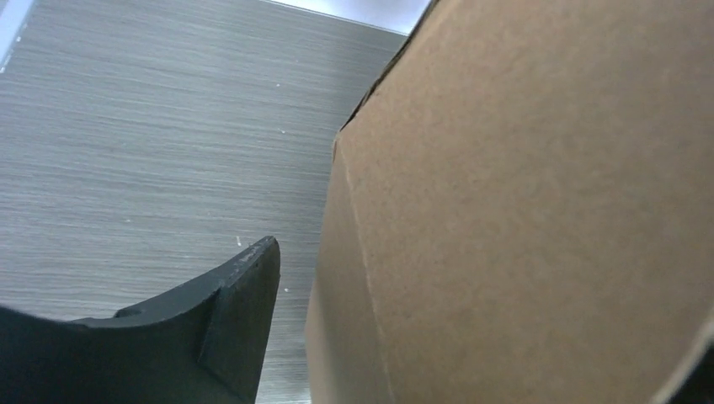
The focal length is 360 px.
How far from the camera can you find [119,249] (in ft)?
1.057

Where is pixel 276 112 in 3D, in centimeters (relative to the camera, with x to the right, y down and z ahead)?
(-9.7, -11.2, 44.1)

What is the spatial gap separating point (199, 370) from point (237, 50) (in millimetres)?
475

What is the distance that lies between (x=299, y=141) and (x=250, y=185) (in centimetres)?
8.3

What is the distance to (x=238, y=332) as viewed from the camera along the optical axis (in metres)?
0.093

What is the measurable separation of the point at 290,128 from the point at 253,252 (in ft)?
1.089

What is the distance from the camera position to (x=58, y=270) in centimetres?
30.2

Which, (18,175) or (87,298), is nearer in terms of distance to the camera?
(87,298)

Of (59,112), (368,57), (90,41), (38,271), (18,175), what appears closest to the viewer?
(38,271)

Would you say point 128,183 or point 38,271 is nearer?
point 38,271

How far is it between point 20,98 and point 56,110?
0.033 m

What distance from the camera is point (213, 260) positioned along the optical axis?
13.50 inches

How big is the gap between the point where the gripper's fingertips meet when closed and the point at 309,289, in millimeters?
223

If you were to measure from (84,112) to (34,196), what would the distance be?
10.0 cm

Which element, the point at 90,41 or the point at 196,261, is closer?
the point at 196,261

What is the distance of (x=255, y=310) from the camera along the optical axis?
0.352 feet

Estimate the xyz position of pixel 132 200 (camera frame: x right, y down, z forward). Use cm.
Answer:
(-21.4, -0.4, 34.4)

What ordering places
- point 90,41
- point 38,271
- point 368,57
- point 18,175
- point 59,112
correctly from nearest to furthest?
point 38,271, point 18,175, point 59,112, point 90,41, point 368,57

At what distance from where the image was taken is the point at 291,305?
0.346m

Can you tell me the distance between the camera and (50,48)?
1.273ft

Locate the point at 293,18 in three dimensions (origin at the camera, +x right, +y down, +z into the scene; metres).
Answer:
(-0.092, -0.269, 0.523)

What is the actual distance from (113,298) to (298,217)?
17.9cm

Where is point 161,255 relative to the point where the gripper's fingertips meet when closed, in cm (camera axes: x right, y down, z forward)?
(-17.7, 2.9, 18.2)

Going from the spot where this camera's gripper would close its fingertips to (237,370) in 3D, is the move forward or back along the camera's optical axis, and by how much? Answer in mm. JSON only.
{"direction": "back", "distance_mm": 57}

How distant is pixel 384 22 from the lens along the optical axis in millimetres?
585

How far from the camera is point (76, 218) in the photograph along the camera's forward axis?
323 millimetres

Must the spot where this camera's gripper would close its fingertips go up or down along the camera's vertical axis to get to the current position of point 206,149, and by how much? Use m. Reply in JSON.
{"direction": "up", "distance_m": 0.077}
